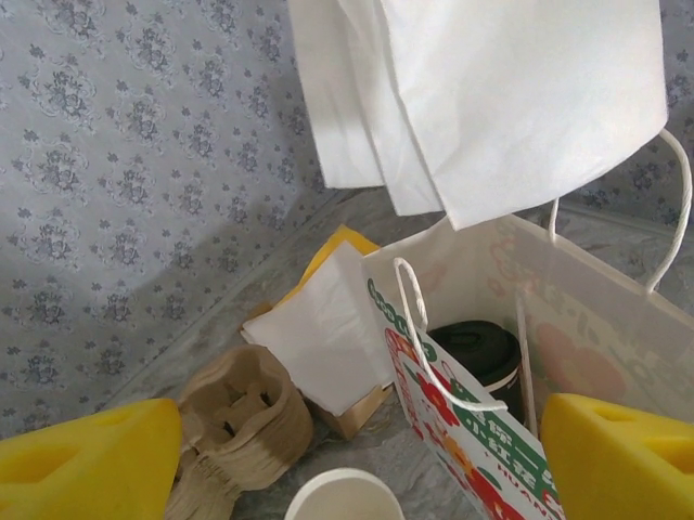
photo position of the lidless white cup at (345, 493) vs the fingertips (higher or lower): lower
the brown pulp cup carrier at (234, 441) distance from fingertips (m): 0.328
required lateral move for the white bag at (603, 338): right
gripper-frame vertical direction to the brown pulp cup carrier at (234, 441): down
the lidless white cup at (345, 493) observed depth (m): 0.321
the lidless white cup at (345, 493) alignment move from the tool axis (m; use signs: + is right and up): -0.008, -0.227
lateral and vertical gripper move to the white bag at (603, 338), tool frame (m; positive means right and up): 0.175, -0.108
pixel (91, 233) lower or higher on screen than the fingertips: higher
